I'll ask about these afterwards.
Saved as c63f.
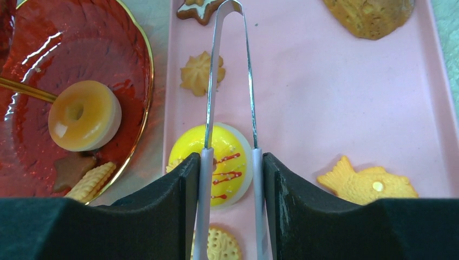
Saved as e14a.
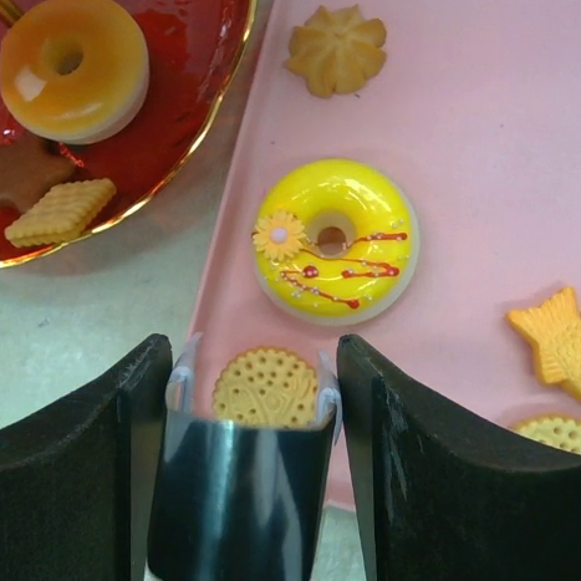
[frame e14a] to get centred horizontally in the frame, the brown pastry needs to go right.
